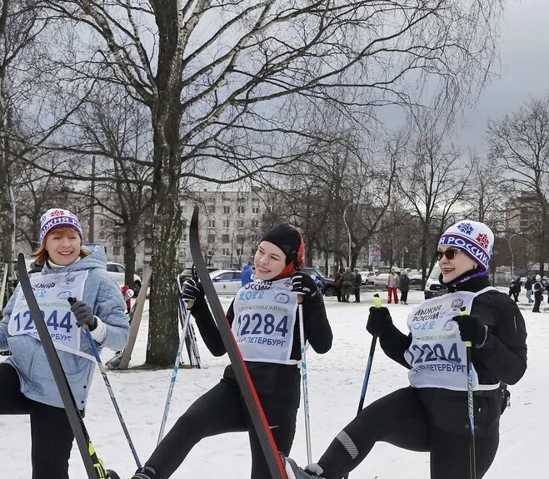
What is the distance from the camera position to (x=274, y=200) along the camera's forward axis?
16.3m

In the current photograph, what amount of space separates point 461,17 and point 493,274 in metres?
51.9

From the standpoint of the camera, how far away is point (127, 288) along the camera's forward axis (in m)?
23.3

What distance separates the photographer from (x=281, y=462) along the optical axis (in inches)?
147

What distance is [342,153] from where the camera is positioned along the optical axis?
13.7 m

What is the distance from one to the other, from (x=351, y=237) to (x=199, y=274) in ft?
133

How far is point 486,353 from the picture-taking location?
3.75 metres

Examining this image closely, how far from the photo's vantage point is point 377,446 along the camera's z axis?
8423mm

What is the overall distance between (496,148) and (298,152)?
40599 mm

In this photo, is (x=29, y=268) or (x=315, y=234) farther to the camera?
(x=315, y=234)

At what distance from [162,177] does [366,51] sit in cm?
356

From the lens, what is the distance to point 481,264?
411 centimetres

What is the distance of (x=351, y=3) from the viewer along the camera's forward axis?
12722 mm

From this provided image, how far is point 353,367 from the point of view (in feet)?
49.9

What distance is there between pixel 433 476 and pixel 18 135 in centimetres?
1169

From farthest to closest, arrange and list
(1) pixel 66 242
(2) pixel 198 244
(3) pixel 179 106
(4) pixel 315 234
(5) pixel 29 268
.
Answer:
(4) pixel 315 234
(3) pixel 179 106
(5) pixel 29 268
(1) pixel 66 242
(2) pixel 198 244

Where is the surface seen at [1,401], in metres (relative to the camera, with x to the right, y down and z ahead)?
(-1.41, 0.84, 4.42)

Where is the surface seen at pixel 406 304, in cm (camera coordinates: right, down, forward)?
(627, 311, 4060)

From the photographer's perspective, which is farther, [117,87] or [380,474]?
[117,87]

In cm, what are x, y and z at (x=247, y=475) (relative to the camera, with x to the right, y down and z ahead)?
(-24, 204, 729)

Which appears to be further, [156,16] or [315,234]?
[315,234]

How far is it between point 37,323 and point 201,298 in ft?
2.66

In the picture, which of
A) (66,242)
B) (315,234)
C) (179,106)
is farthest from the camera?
(315,234)
